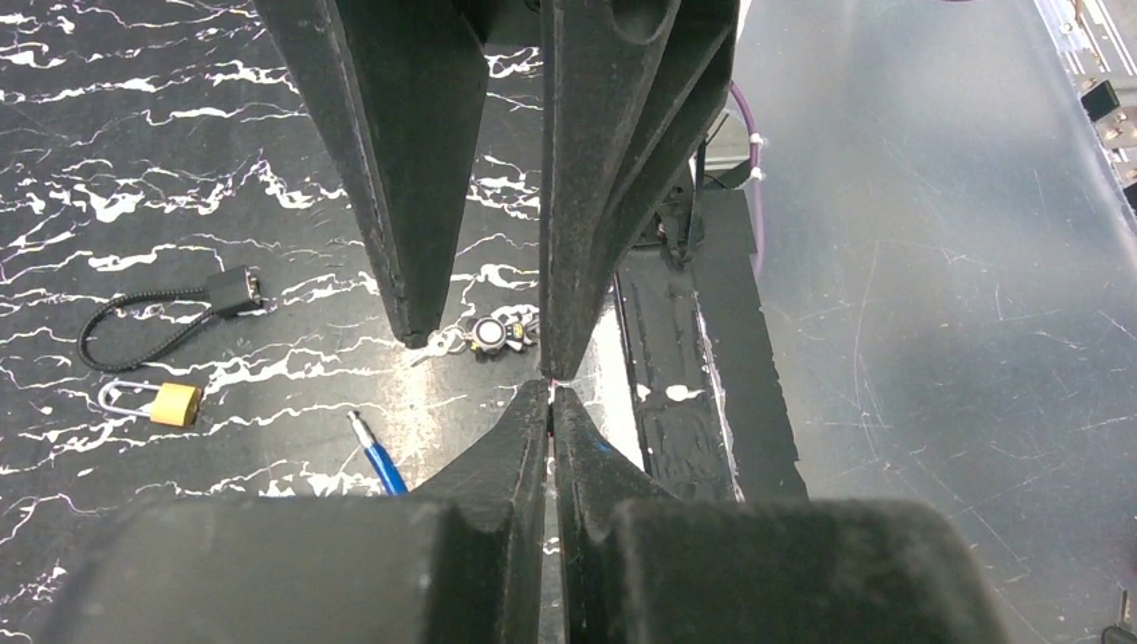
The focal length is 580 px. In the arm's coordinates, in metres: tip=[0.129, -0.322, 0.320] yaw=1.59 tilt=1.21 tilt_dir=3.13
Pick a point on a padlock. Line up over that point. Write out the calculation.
Padlock: at (176, 403)
Going straight down, the gripper lands at: (548, 396)
Error right in the image ≈ -0.258 m
Error up in the image ≈ 0.055 m
Image right, in the arm's axes = (cos(yaw), sin(yaw)) = (cos(1.59), sin(1.59)) = (-0.019, 1.000)
Image up, in the arm's axes = (-sin(yaw), cos(yaw)) = (-1.000, -0.019)
Move = error right × image right + error up × image up = -0.258 × (-0.019, 1.000) + 0.055 × (-1.000, -0.019) = (-0.050, -0.259) m
Target = tip + move = (0.129, -0.322) + (-0.050, -0.259) = (0.079, -0.581) m
Length of the move = √((-0.050)² + (-0.259)²) = 0.264 m
Lined up before the move (within 0.02 m)? 0.264 ≥ 0.02, so no
